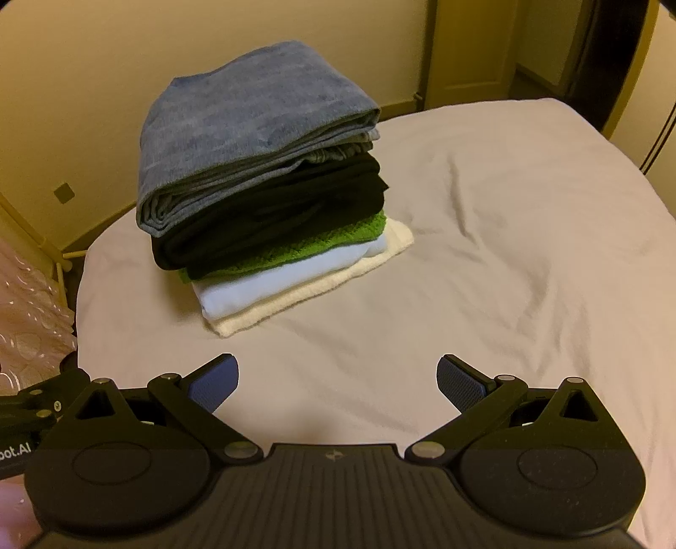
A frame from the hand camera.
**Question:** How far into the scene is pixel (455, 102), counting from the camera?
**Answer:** About 1.381 m

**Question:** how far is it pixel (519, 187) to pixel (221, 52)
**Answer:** About 1.101 m

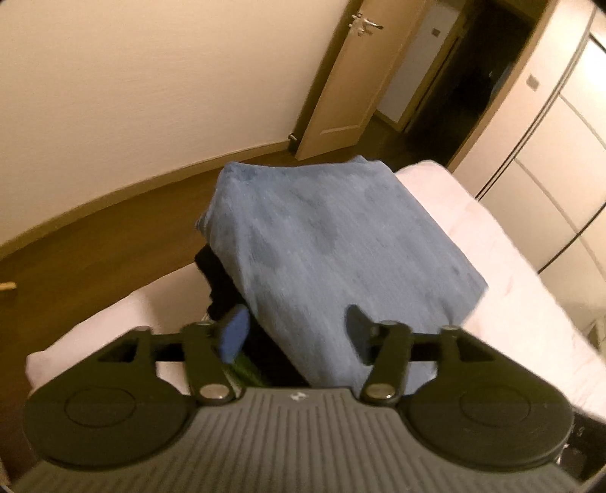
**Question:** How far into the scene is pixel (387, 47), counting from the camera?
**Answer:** About 1.291 m

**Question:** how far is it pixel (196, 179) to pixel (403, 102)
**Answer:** About 2.015 m

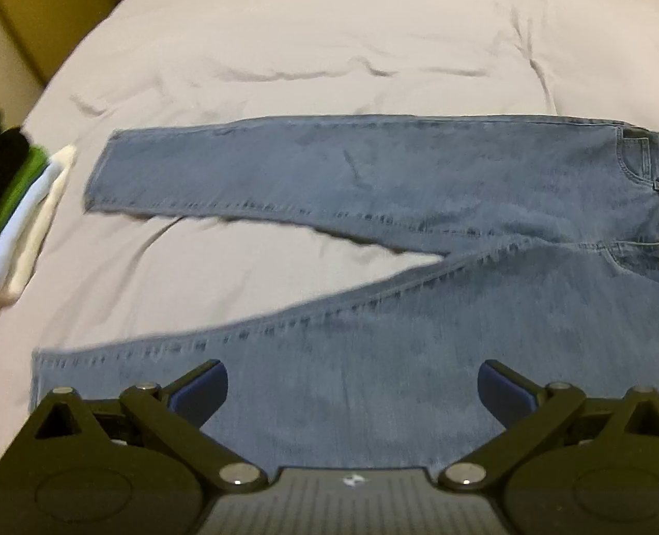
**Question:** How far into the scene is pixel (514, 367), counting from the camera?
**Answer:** About 0.342 m

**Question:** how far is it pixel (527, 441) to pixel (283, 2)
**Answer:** About 0.941 m

